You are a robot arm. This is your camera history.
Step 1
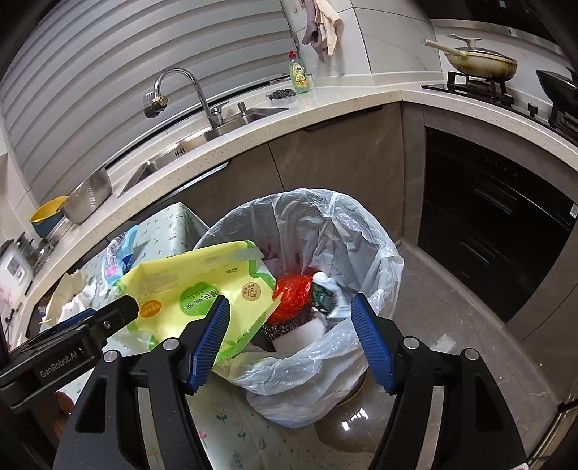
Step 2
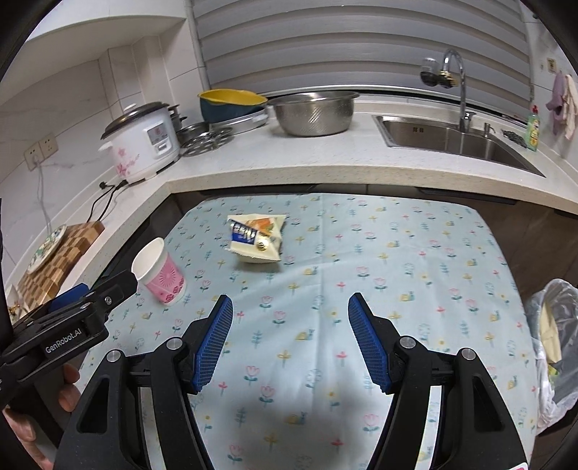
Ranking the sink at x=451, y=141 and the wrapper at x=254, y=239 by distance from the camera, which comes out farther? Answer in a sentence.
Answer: In terms of distance to the camera, between the sink at x=451, y=141 and the wrapper at x=254, y=239 the larger belongs to the sink.
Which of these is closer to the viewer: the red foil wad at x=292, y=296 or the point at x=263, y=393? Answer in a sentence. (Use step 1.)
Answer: From the camera's viewpoint, the closer of the red foil wad at x=292, y=296 and the point at x=263, y=393 is the point at x=263, y=393.
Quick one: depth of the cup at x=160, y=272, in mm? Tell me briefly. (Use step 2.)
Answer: The cup at x=160, y=272 sits 267 mm from the camera.
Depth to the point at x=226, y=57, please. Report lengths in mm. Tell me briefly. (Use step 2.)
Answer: The camera depth at the point at x=226, y=57 is 734 mm.
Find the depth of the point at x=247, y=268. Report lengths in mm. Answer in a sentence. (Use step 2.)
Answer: The picture puts the point at x=247, y=268 at a depth of 334 mm.
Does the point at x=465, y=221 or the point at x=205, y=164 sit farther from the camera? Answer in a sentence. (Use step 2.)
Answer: Of the pair the point at x=465, y=221 and the point at x=205, y=164, the one farther out is the point at x=205, y=164.
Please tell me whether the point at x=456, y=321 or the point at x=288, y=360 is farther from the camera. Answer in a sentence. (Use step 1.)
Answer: Of the point at x=456, y=321 and the point at x=288, y=360, the one sitting further away is the point at x=456, y=321.
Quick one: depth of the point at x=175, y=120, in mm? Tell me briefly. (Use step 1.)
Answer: The point at x=175, y=120 is at a depth of 840 mm.
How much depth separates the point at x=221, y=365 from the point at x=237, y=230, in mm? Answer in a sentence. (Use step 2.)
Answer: Relative to the point at x=221, y=365, the point at x=237, y=230 is further back by 87 mm.
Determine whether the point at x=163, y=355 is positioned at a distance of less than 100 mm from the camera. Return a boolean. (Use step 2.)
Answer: true
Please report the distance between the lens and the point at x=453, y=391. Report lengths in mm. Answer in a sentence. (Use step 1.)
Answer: The distance between the lens and the point at x=453, y=391 is 53 mm.
